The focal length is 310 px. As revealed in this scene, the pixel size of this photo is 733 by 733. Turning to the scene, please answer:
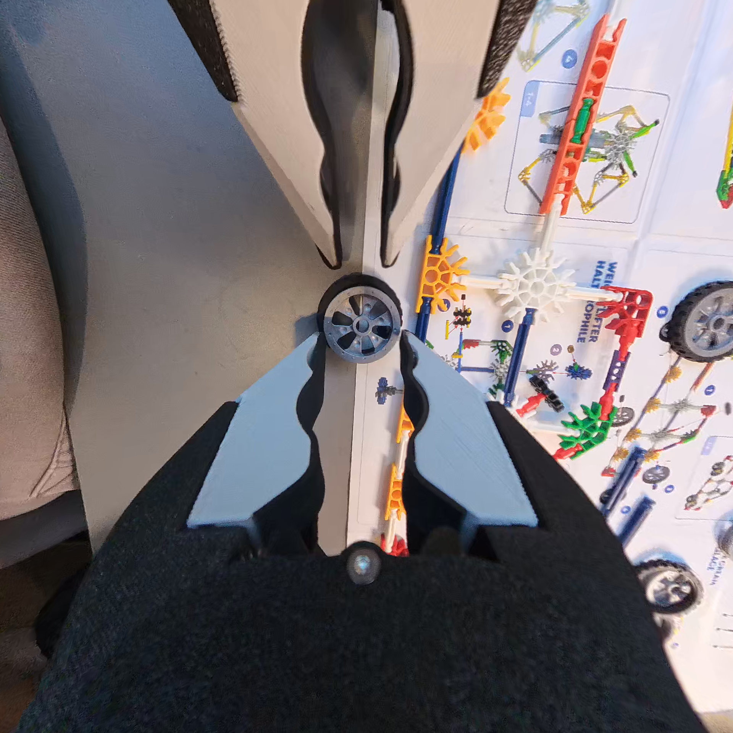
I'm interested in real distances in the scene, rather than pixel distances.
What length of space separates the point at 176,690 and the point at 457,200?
179 mm

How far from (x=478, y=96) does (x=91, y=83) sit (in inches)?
6.27

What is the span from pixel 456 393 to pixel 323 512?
142 mm

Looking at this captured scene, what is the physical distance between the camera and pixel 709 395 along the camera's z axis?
18.9 cm

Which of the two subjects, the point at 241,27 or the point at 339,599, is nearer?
the point at 339,599

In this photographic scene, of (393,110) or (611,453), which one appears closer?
(393,110)

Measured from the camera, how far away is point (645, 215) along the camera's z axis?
0.157 m

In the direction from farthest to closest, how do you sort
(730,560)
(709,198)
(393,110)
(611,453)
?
(730,560) > (611,453) > (709,198) > (393,110)

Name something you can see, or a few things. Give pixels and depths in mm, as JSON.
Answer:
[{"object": "wheel", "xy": [360, 323], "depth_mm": 154}]

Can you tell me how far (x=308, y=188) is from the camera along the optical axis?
0.103 metres

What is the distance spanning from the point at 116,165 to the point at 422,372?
0.537 ft

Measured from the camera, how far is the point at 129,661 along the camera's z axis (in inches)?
1.63

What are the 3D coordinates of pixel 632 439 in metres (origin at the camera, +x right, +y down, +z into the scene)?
(0.169, 0.046, 0.195)

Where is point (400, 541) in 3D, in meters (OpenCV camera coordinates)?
(0.023, 0.116, 0.205)

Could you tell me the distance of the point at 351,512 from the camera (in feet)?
0.648

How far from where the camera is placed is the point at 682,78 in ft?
0.461

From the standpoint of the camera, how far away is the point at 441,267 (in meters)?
0.156

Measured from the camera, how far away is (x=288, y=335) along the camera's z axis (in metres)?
0.164
